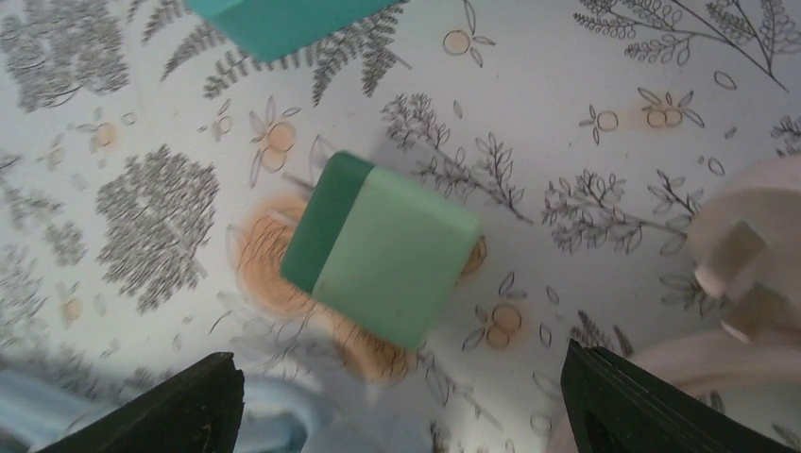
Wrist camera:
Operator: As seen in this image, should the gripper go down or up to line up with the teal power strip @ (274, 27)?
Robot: up
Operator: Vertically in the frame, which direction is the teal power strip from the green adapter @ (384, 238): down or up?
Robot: up
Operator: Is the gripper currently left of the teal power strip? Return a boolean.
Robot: false
